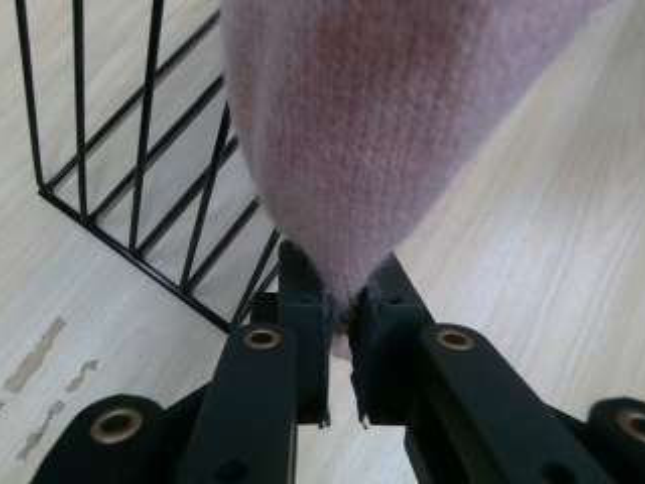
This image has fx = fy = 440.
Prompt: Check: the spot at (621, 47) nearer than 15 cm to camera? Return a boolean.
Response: False

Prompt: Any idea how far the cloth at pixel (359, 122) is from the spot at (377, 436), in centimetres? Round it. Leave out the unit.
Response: 18

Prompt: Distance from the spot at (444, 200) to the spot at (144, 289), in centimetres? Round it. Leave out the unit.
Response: 17

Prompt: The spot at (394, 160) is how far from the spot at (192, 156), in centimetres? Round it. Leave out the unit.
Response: 20

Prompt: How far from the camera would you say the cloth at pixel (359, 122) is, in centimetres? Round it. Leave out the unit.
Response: 7

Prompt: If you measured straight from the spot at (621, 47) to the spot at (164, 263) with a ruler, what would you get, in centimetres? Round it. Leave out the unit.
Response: 33

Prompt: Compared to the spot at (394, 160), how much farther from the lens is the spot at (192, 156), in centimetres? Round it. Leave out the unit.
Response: 17

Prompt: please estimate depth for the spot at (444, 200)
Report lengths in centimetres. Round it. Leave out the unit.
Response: 25

